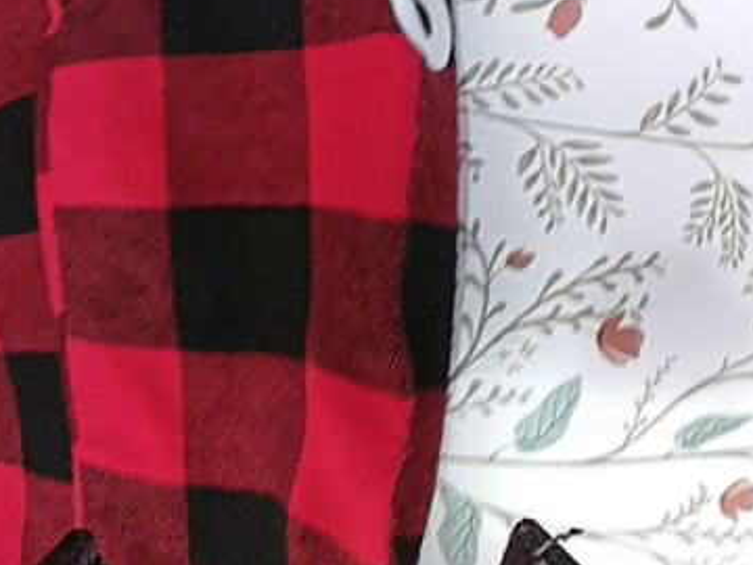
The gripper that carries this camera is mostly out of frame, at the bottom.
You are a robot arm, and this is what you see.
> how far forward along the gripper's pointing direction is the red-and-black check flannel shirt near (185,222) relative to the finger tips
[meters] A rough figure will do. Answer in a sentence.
The along-axis distance from the fingertips to the red-and-black check flannel shirt near (185,222) works out to 0.10 meters.
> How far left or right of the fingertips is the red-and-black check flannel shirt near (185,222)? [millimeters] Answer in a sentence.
The left/right gap between the gripper fingers and the red-and-black check flannel shirt near (185,222) measures 28 millimeters left.
